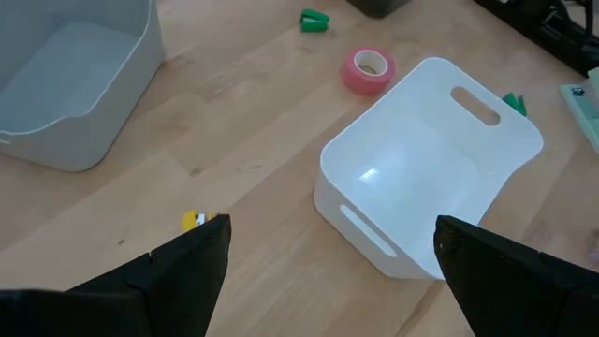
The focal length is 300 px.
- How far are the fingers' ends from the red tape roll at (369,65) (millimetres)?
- 322 millimetres
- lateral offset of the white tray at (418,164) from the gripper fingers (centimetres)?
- 12.2 centimetres to the right
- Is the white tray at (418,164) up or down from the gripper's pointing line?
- down
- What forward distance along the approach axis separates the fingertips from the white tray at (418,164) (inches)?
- 9.1 inches
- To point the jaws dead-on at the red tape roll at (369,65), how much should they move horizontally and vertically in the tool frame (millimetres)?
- 74 millimetres to the right, 51 millimetres up
